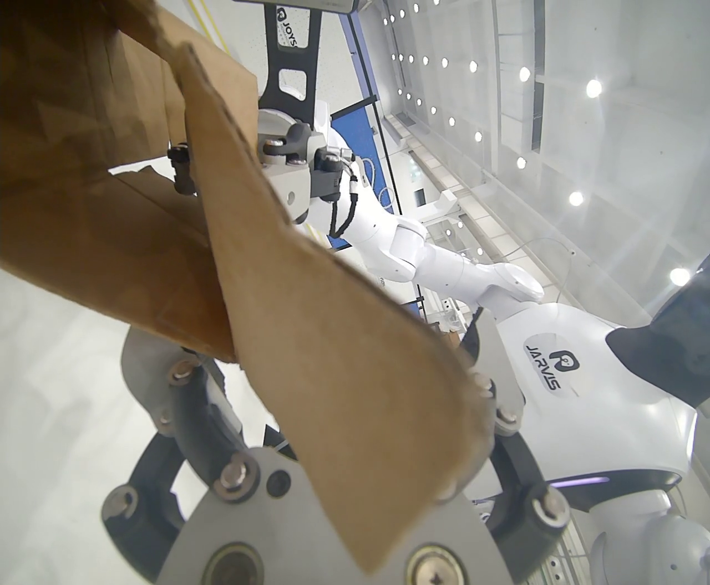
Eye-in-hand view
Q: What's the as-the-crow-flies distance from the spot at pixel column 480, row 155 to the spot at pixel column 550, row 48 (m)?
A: Around 2.21 metres
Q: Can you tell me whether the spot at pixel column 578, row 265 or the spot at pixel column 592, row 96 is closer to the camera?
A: The spot at pixel column 592, row 96
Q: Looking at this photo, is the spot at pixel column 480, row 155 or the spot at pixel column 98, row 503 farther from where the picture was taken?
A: The spot at pixel column 480, row 155
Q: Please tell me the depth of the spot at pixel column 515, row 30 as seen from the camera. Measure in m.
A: Around 3.43 metres
